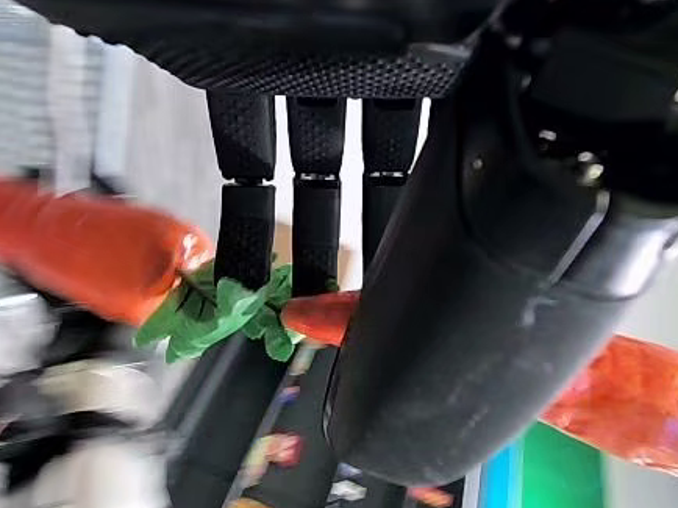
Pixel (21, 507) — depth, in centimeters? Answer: roughly 26.3 centimeters
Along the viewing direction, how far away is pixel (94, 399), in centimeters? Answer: roughly 29.0 centimeters
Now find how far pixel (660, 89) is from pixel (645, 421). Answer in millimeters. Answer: roughly 126 millimeters
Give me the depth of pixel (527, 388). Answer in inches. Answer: roughly 2.7 inches
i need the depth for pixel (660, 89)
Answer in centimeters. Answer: roughly 4.8 centimeters
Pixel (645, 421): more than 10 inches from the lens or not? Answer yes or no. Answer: no
